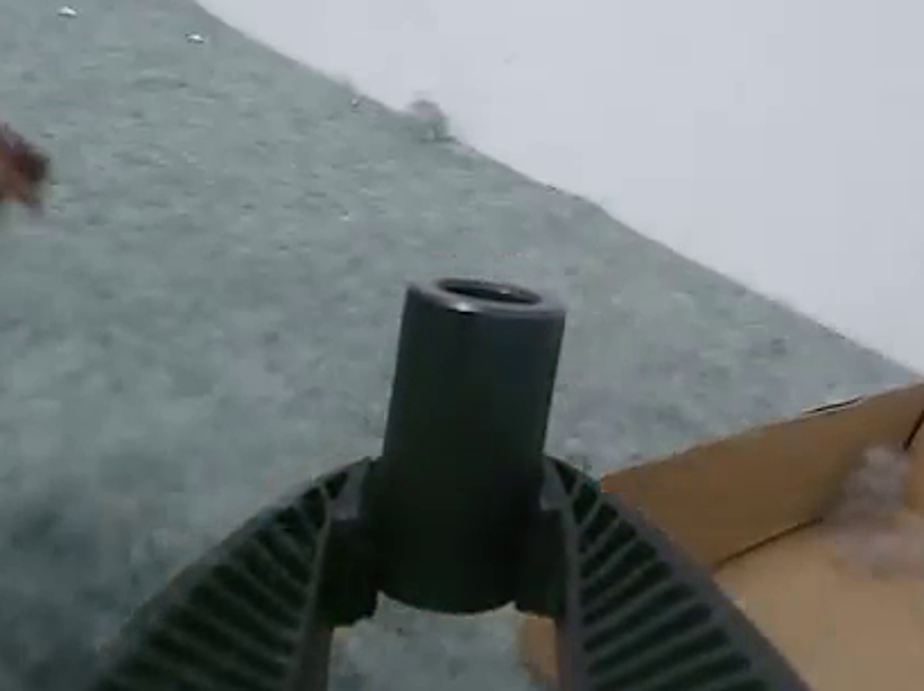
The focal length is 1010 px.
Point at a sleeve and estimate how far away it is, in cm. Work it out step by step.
Pixel: (473, 409)
Opposite edges: (384, 434), (543, 456)
Apparent span = sqrt((543 - 384)^2 + (456 - 434)^2) = 161 px
Actual span ≈ 1.9 cm
Distance from the camera = focal length * actual span / apparent span = 1010 * 1.9 / 161 = 11.9 cm
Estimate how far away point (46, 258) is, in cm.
30.6
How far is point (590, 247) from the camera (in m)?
0.46
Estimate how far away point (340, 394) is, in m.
0.28
